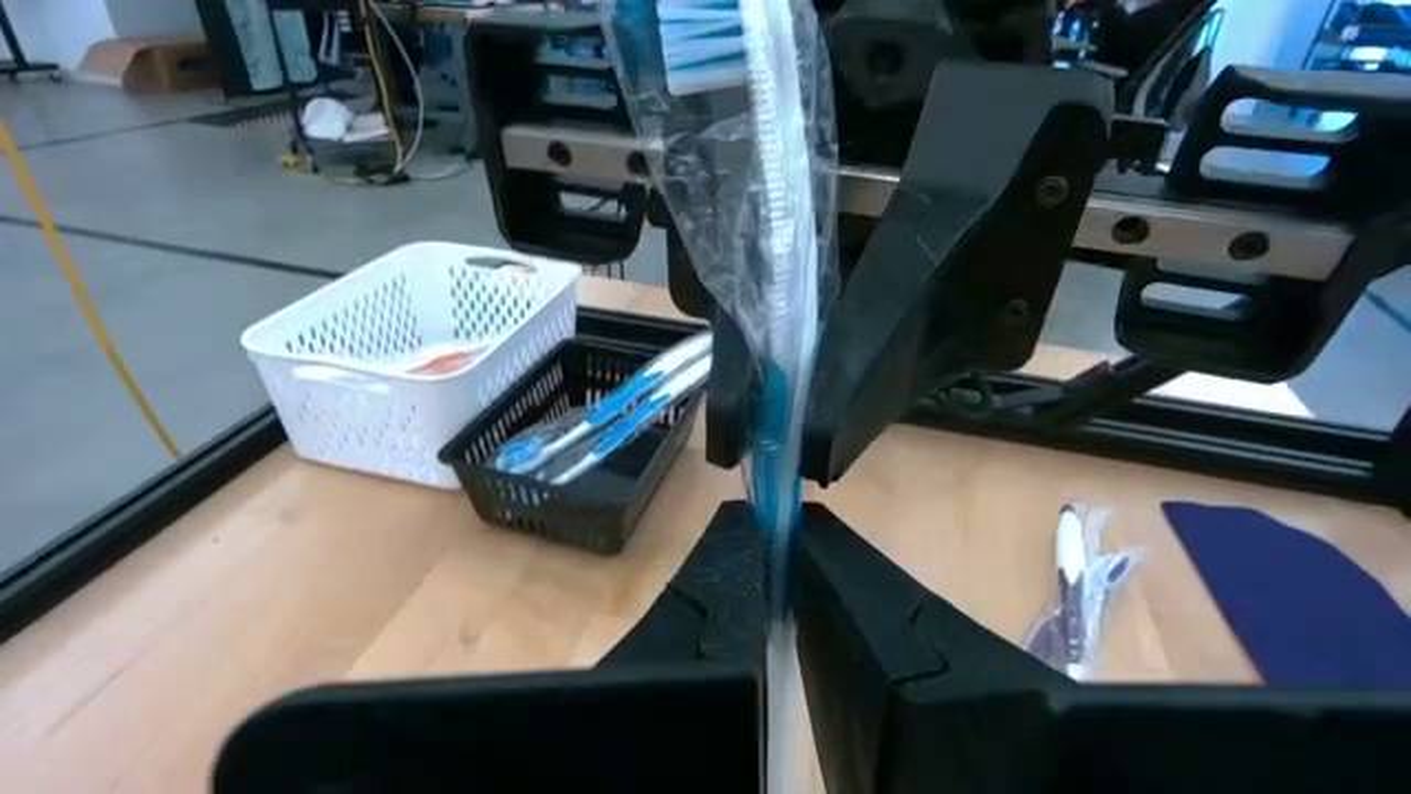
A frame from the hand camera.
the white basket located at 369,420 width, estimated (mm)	155
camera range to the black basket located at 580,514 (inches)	14.8
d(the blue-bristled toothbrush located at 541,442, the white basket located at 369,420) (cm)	10.0
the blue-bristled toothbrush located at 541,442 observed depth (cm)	41.1
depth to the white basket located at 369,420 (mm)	409
